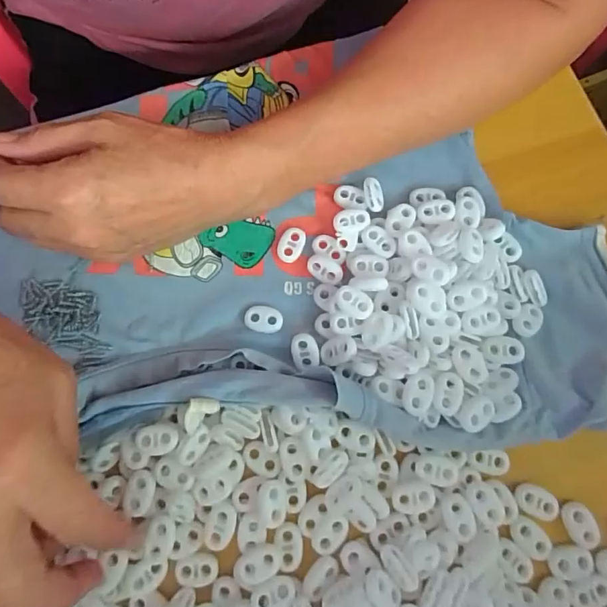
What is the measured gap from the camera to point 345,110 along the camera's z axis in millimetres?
246

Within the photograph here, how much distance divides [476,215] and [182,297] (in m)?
0.187

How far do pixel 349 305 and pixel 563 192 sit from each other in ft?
0.651

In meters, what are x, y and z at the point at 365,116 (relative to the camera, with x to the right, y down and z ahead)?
(0.034, -0.104, 0.248)

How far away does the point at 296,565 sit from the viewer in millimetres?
265

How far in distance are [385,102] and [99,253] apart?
177 mm

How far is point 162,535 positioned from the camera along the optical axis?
0.263m

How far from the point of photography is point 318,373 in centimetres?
27.2

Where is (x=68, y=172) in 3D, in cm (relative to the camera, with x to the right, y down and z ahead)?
(-11.7, -6.6, 22.1)

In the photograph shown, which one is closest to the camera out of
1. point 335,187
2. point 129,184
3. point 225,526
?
point 129,184

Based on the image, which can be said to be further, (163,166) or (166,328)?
(166,328)

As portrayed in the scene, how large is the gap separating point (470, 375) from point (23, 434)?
8.57 inches

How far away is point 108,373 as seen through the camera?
274 mm

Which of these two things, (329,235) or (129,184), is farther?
(329,235)

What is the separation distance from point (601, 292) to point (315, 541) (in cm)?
21.7

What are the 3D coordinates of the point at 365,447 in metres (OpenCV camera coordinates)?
(0.033, 0.076, 0.266)

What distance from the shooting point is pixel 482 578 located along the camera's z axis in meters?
0.255

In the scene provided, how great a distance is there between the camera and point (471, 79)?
0.829 feet

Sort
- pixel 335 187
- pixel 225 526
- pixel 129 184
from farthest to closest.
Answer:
pixel 335 187, pixel 225 526, pixel 129 184

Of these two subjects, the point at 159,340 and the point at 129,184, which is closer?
the point at 129,184

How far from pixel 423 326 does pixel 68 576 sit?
0.211 metres

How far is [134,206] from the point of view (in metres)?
0.238

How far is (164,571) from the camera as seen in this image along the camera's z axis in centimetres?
26.4
